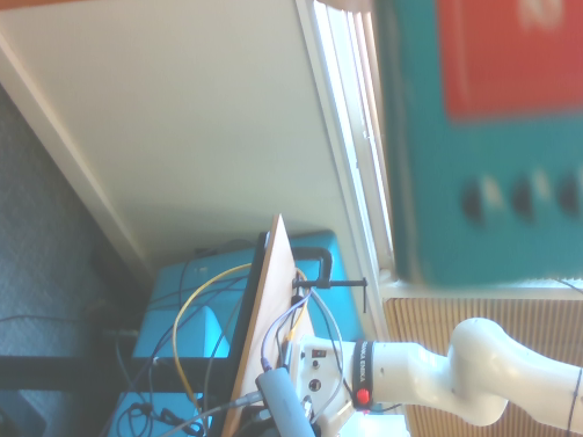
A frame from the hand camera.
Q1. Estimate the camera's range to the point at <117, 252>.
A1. Approximately 235.9cm.

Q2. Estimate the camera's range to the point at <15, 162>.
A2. Approximately 187.3cm.

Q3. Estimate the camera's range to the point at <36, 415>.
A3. Approximately 190.5cm.

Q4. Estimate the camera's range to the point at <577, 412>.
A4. Approximately 125.3cm.

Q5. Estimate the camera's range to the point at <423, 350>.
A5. Approximately 140.1cm.

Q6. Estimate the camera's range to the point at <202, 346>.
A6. Approximately 189.6cm.

